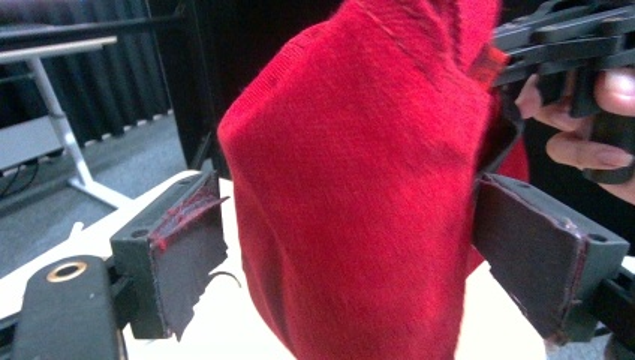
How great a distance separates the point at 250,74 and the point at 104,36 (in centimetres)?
55.8

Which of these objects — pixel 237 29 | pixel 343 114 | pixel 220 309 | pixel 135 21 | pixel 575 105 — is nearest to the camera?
pixel 343 114

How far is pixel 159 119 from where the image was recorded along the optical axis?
2468 millimetres

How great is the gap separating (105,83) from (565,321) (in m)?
2.472

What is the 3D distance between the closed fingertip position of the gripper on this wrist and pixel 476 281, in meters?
0.363

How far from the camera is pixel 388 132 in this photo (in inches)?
2.27

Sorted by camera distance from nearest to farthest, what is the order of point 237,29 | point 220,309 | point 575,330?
point 575,330, point 220,309, point 237,29

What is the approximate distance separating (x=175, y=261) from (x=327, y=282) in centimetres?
4.2

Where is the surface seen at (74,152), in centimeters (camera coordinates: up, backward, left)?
(13.4, -152.6, 115.3)

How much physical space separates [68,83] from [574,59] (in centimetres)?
237.9

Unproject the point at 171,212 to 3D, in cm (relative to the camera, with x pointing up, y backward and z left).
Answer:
(-0.8, -8.6, 3.9)

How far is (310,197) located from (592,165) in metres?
0.215

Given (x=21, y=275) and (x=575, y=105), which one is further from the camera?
(x=21, y=275)

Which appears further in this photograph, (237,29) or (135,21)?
(237,29)

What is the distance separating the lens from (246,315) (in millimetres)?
361

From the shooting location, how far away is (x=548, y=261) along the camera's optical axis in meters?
0.082

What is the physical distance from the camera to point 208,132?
1.524 meters

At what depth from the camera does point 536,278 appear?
8.7 centimetres

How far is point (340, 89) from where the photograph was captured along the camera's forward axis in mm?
57

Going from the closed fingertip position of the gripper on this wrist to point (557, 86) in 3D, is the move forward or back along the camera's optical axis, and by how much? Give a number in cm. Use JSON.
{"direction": "forward", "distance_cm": 7.2}

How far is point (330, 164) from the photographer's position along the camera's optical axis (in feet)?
0.201

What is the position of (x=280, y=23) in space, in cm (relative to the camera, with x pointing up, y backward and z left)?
(61.3, -126.4, 14.4)

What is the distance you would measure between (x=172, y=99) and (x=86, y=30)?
430 mm

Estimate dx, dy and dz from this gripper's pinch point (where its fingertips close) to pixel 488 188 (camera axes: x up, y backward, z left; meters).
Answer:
(0.005, 0.009, -0.046)

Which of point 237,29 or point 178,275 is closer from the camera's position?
point 178,275

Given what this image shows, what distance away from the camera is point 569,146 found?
0.676 feet

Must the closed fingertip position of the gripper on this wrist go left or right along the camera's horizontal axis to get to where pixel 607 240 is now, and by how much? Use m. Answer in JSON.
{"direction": "right", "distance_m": 0.056}
